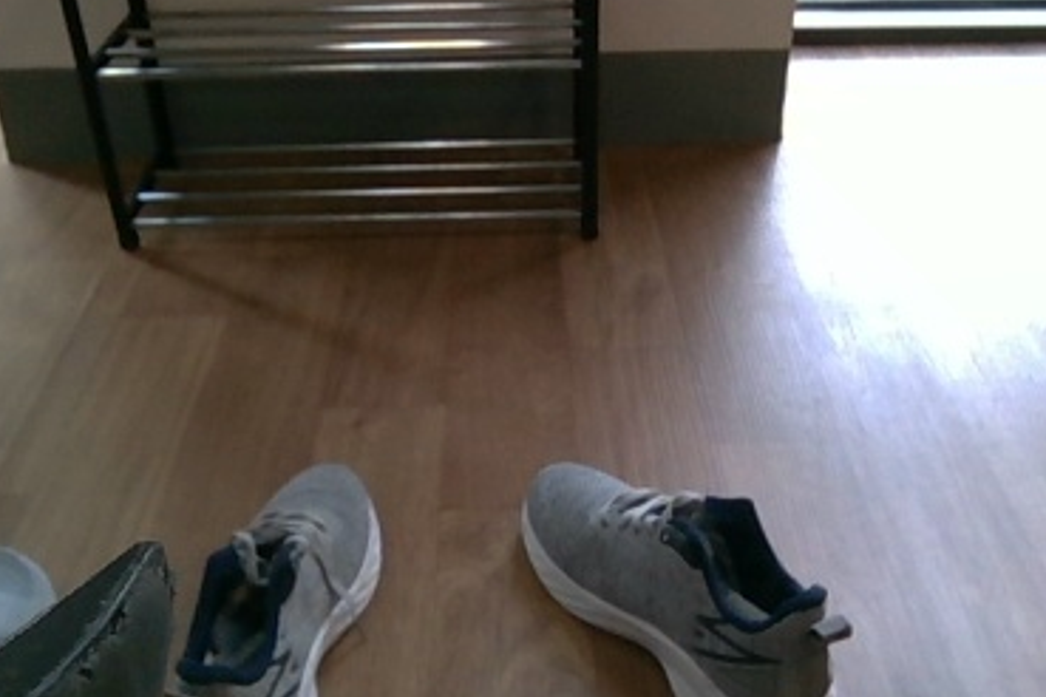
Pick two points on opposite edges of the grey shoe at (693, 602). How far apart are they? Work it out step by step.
True size ~ 10.0 cm
Endpoints: (650, 649), (761, 532)
Apparent size = sqrt((761 - 650)**2 + (649 - 532)**2) = 161 px
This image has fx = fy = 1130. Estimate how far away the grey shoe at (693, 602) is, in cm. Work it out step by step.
Depth = focal length * true size / apparent size = 1130 * 10.0 / 161 = 70.2 cm
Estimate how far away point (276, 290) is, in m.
1.10
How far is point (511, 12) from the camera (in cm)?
130.0
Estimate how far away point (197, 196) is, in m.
1.24
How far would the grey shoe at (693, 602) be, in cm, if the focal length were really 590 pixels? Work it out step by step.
Depth = focal length * true size / apparent size = 590 * 10.0 / 161 = 36.6 cm
